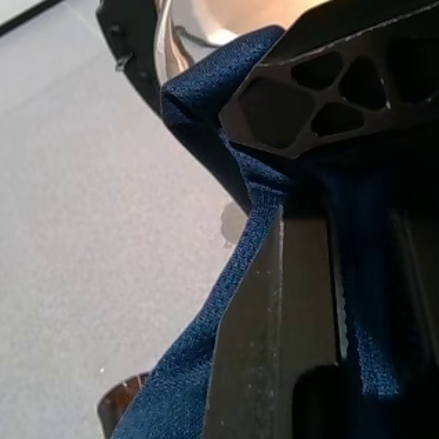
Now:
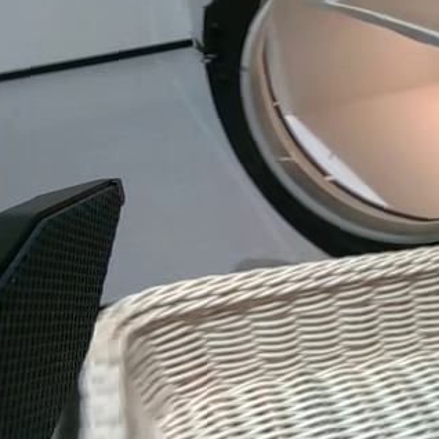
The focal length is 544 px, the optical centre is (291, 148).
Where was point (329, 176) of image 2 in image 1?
hidden
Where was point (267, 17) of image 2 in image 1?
[168, 30]
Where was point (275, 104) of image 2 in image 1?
hidden
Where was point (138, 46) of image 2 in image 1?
out of view
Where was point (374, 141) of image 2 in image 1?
hidden
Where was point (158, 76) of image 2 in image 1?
[75, 26]
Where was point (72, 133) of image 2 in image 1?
[13, 120]
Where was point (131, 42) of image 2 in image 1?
out of view
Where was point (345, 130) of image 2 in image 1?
hidden
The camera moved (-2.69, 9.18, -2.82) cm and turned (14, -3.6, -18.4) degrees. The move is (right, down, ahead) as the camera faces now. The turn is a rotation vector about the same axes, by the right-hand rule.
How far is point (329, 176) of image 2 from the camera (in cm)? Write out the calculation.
In image 1: hidden, so can't triangulate
Depth ≈ 49.0 cm
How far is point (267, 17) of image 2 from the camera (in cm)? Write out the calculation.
In image 1: (168, 30)
Lens distortion: small
With the camera's turn undone = (168, 30) rotated by (-14, 3.6, 18.4) degrees = (227, 137)
Disparity in y = 137 - 17 = 120 px
Pixels from centre = 137 - 148 = -11 px
Depth = (focal length · move down - pixels from centre · move ahead) / disparity = (544 · 9.18 - (-11) · (-2.82)) / 120 = (4993.92 - 31.02) / 120 = 4962.9 / 120 = 41.4 cm
